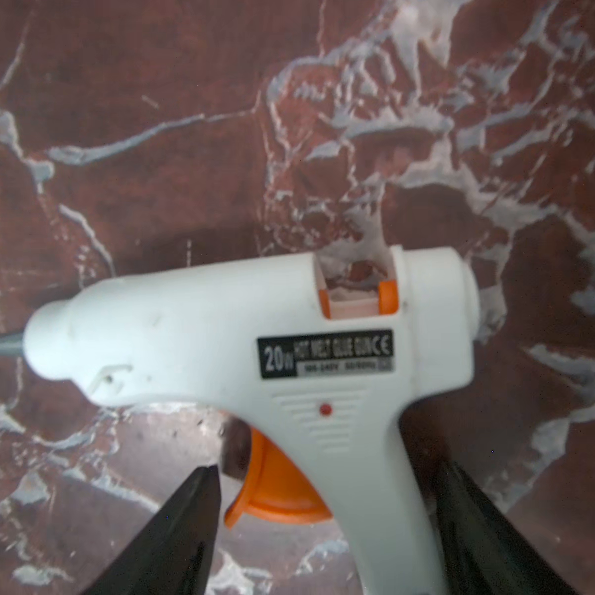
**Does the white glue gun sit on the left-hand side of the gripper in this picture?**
Yes.

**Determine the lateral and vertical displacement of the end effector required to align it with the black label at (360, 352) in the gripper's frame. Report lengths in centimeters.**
Right: 0.7 centimeters, then up: 4.6 centimeters.

